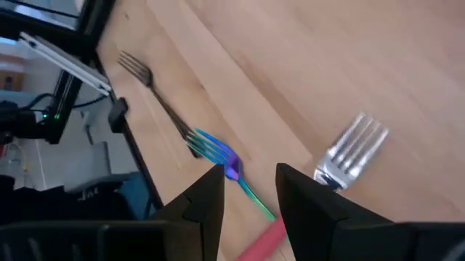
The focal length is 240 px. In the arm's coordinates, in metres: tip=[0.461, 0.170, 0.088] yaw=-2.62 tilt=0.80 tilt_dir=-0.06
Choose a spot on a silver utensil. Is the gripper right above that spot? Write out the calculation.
Silver utensil: at (349, 154)
Going straight down, the gripper lands at: (319, 161)
Error right in the image ≈ 0.020 m
Error up in the image ≈ 0.006 m
Image right, in the arm's axes = (cos(yaw), sin(yaw)) = (cos(-2.62), sin(-2.62)) = (-0.867, -0.498)
Image up, in the arm's axes = (-sin(yaw), cos(yaw)) = (0.498, -0.867)
Move = error right × image right + error up × image up = 0.020 × (-0.867, -0.498) + 0.006 × (0.498, -0.867) = (-0.014, -0.015) m
Goal = tip + move = (0.461, 0.170) + (-0.014, -0.015) = (0.447, 0.155) m
Distance to move = √((-0.014)² + (-0.015)²) = 0.021 m
Lined up (within 0.02 m)? 0.021 ≥ 0.02, so no
